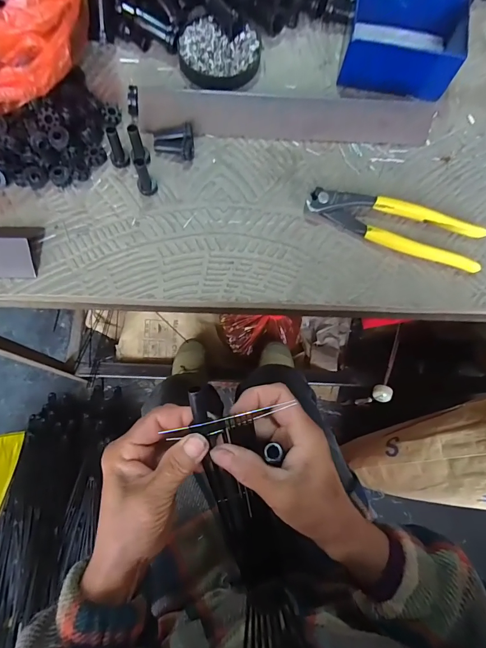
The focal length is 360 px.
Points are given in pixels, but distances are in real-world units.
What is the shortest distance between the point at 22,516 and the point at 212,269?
969mm

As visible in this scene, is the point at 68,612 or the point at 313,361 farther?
the point at 313,361

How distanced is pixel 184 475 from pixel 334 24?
502mm

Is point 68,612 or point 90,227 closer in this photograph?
point 68,612

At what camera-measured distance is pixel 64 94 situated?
35.9 cm

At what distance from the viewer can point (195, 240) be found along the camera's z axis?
343 mm

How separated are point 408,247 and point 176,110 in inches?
10.30

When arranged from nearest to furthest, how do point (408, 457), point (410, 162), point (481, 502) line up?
1. point (410, 162)
2. point (481, 502)
3. point (408, 457)

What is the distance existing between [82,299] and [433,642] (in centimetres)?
37.8

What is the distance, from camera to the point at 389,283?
0.341 meters

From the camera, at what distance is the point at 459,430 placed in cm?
61.9

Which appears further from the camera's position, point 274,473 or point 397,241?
point 397,241

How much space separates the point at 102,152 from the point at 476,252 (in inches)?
14.51

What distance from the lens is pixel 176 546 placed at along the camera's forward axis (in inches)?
15.94

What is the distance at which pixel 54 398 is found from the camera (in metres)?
0.997

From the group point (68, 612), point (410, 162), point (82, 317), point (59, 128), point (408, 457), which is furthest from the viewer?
point (82, 317)

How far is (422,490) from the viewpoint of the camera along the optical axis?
0.715 metres

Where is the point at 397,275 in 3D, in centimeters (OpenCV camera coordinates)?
(14.1, -4.3, 34.6)

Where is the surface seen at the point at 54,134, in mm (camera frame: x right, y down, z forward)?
(-171, -170, 334)

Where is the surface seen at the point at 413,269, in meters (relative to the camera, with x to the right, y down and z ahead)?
(0.157, -0.049, 0.348)

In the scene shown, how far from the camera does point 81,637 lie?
0.700ft

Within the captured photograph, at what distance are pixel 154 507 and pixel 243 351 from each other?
0.792 metres

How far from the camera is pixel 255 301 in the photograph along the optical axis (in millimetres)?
329
